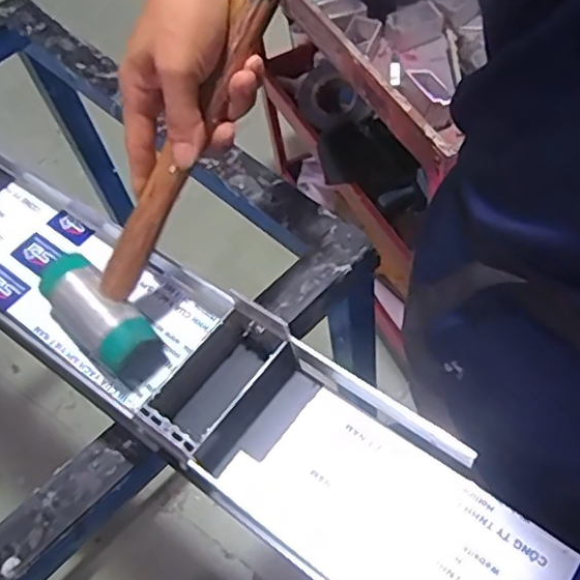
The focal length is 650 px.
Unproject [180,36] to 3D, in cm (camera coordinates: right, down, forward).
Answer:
(-6.4, -15.1, 40.2)

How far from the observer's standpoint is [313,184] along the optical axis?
1.59 meters

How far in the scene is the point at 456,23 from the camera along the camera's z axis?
3.307ft

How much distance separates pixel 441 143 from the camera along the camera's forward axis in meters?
0.80

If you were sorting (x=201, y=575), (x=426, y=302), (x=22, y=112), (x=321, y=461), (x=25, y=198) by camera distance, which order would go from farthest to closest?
(x=22, y=112), (x=201, y=575), (x=25, y=198), (x=321, y=461), (x=426, y=302)

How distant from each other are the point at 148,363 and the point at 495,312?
0.27 m

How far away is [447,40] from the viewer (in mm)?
969

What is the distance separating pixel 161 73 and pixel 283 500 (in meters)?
0.29

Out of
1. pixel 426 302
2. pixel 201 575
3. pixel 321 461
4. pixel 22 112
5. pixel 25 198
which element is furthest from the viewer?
pixel 22 112

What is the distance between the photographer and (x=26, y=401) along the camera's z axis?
1500mm

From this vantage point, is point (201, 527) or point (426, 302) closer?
point (426, 302)

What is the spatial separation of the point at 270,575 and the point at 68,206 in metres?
0.90

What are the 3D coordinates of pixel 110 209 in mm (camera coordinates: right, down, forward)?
(-293, -131, 1110)

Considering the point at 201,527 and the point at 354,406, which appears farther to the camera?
the point at 201,527

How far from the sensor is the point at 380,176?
1182 mm

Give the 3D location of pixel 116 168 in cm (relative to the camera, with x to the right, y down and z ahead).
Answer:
(-26.6, -18.8, 104.4)

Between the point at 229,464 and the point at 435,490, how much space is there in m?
0.14

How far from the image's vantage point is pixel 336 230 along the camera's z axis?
2.033 ft

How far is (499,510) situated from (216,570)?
3.165ft

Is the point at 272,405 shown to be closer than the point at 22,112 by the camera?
Yes

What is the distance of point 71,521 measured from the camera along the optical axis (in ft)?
1.67

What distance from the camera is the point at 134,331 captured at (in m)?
0.47

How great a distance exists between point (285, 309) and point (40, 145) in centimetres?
161.1
